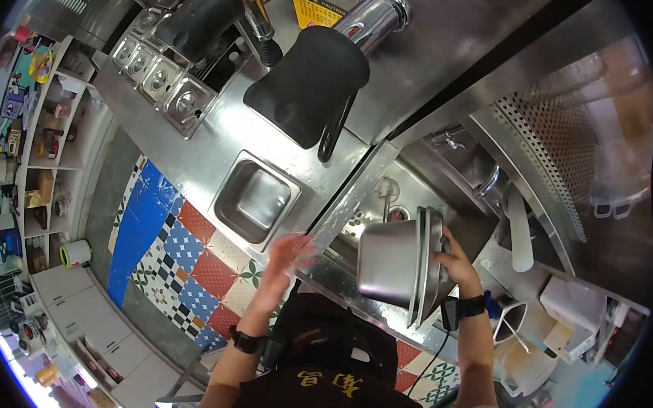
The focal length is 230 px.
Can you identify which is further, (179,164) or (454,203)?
(454,203)

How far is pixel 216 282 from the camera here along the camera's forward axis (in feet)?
4.944

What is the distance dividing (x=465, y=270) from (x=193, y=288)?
182.4 centimetres

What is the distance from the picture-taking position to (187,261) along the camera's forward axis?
59.21 inches

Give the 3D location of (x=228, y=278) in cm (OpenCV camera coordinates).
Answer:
(-69.0, 54.4, 149.4)

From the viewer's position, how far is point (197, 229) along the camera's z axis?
1458 millimetres

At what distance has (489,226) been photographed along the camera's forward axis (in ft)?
2.428

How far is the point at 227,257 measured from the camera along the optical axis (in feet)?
4.833

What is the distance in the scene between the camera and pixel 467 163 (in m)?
0.571

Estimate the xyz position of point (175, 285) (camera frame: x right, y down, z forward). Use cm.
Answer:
(-123.7, 70.2, 154.0)

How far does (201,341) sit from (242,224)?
72.92 inches

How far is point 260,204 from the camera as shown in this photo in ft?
1.873

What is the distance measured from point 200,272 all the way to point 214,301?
25.7cm

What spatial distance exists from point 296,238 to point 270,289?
92 mm

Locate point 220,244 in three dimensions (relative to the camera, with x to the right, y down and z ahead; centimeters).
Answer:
(-72.7, 28.7, 146.9)

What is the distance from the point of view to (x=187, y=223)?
1461 millimetres

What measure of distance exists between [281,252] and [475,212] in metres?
0.754

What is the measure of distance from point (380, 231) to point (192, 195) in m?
0.529

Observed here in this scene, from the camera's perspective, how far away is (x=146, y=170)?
1.452 m
